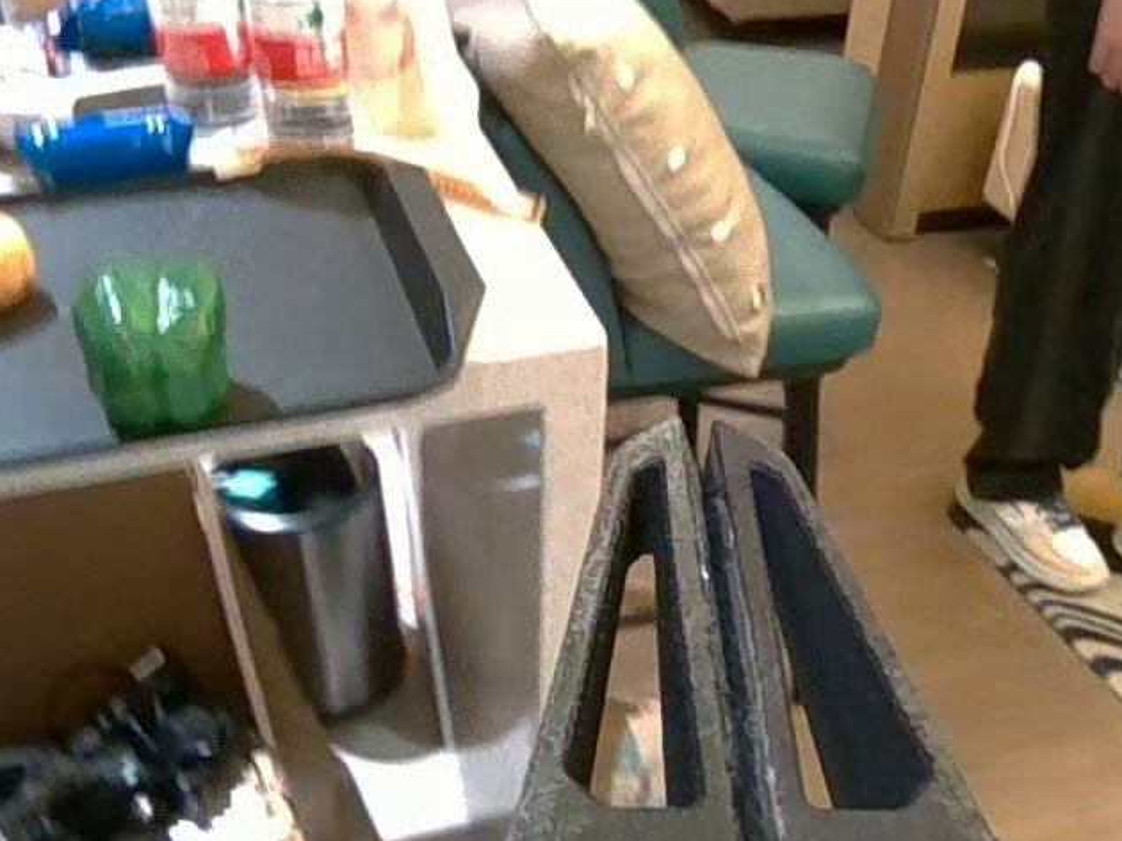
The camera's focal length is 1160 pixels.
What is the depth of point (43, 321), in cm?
64.4
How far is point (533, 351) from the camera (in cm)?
64.7
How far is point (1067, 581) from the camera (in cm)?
175.4
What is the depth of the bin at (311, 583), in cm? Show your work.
Actual size ≈ 15.0 cm
Opposite edges: (265, 599), (388, 558)
Apparent size = √((388 − 265)² + (599 − 558)²) = 130 px
Distance = focal length × actual size / apparent size = 1160 × 15.0 / 130 = 133.8 cm
